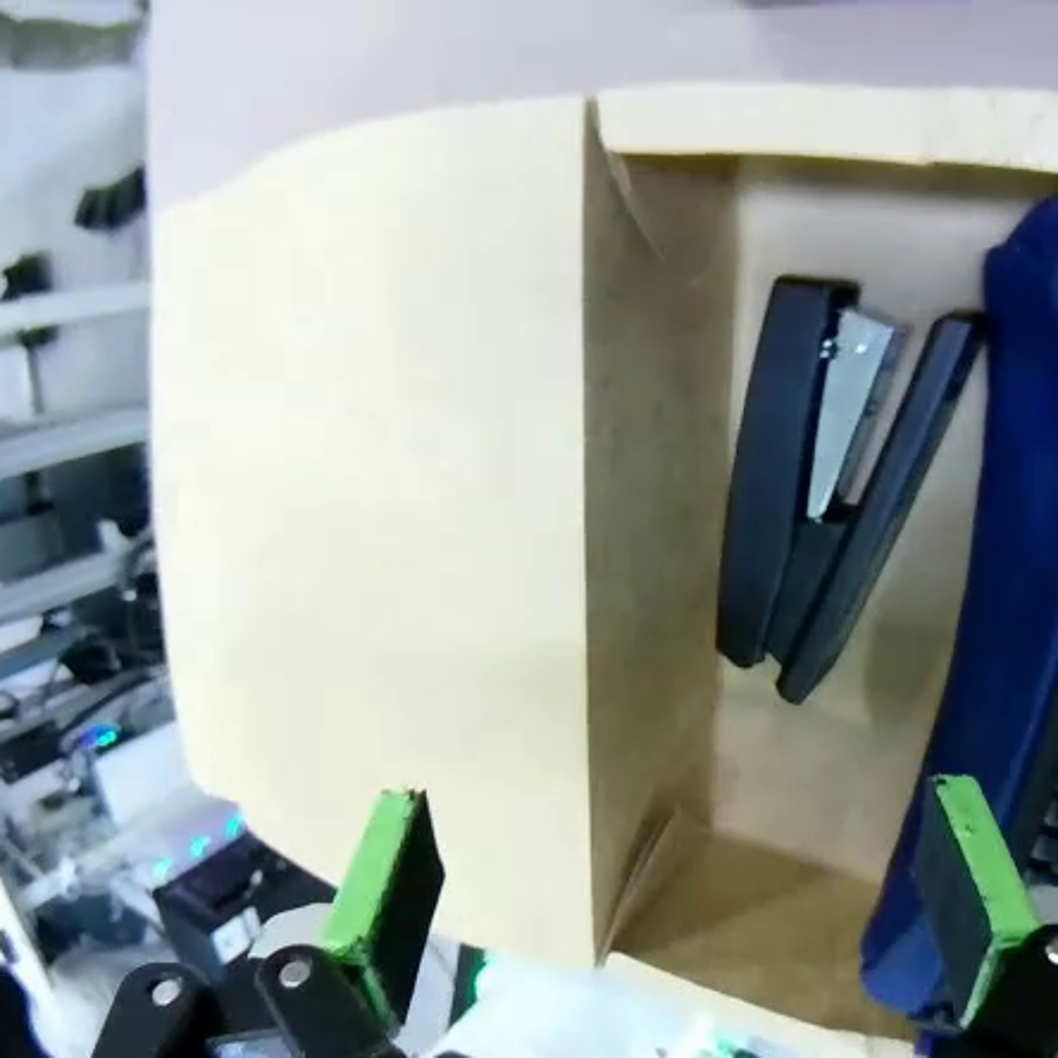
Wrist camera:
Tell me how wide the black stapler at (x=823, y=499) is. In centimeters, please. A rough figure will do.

5 cm

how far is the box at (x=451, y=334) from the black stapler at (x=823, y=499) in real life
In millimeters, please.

113 mm

